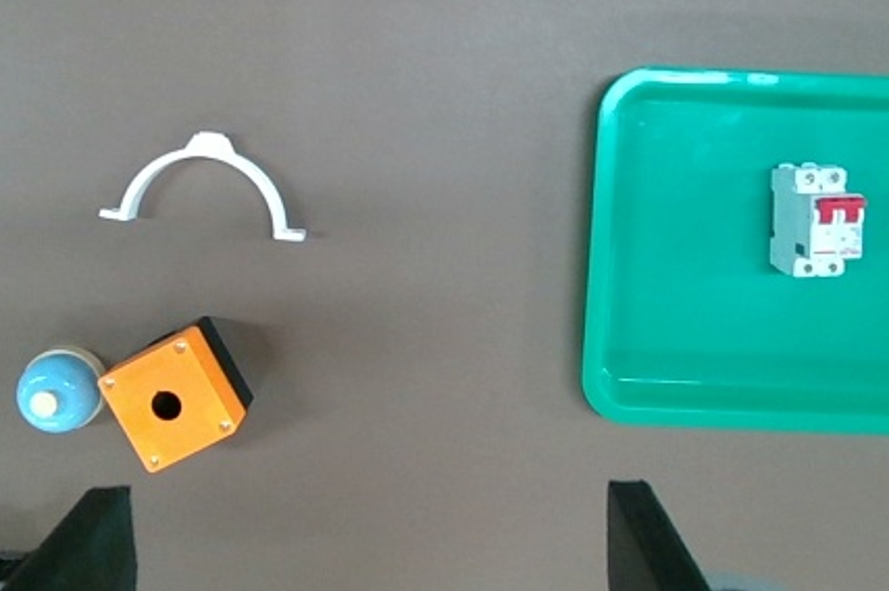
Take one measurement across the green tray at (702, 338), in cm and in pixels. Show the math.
Actual span: about 26.1 cm
Edges: (814, 429), (829, 76)
Span in pixels = sqrt((829 - 814)^2 + (429 - 76)^2) = 353 px
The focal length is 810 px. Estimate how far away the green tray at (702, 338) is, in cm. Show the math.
Distance from the camera = focal length * actual span / span in pixels = 810 * 26.1 / 353 = 59.9 cm
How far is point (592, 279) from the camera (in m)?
0.589
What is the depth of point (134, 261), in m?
0.618
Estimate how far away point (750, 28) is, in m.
0.595
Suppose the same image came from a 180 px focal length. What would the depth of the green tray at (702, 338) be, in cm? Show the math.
Distance from the camera = focal length * actual span / span in pixels = 180 * 26.1 / 353 = 13.3 cm
